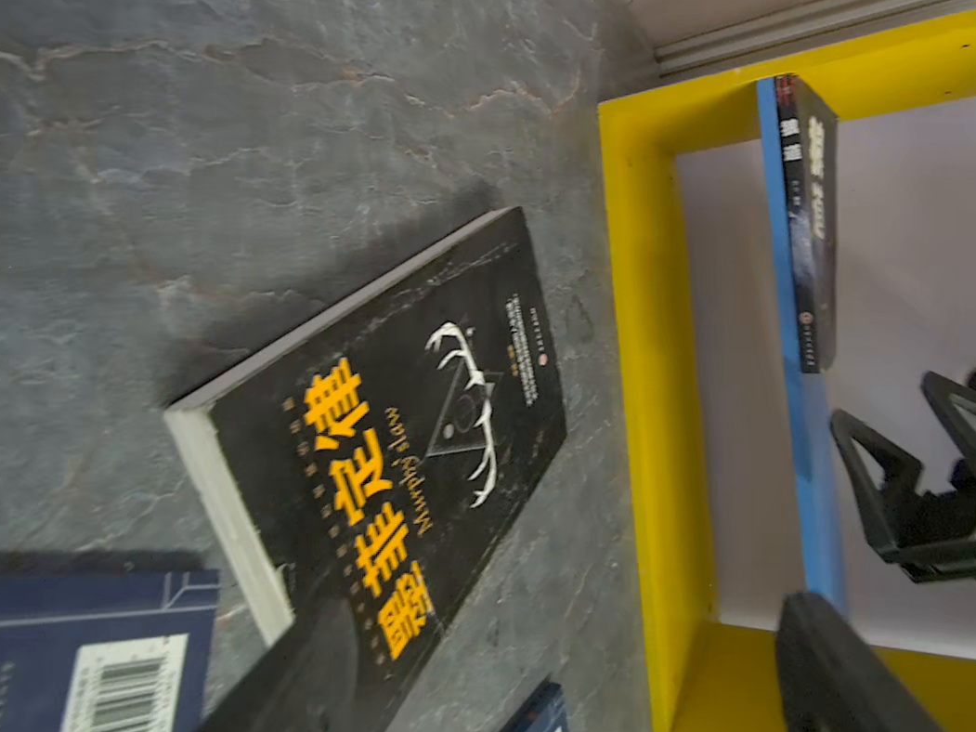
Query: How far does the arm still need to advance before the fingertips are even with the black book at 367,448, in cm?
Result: 13.4 centimeters.
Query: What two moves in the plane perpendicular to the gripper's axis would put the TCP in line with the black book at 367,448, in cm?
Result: Left by 7.2 centimeters and down by 8.0 centimeters.
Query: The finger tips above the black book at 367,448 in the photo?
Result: No.
